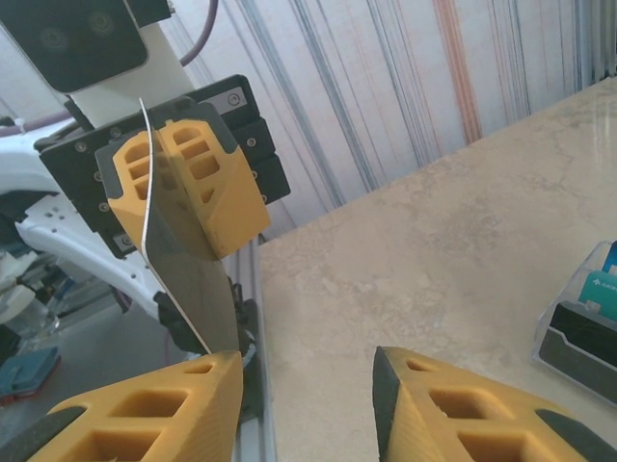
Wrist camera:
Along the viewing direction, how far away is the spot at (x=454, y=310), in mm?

Close to 435 millimetres.

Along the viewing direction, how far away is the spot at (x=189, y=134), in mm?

Close to 156 millimetres.

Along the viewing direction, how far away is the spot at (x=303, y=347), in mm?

Close to 490 millimetres.

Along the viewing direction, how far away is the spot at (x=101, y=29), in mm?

Close to 149 millimetres.

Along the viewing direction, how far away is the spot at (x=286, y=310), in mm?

Close to 559 millimetres.

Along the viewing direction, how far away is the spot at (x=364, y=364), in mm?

Close to 432 millimetres.

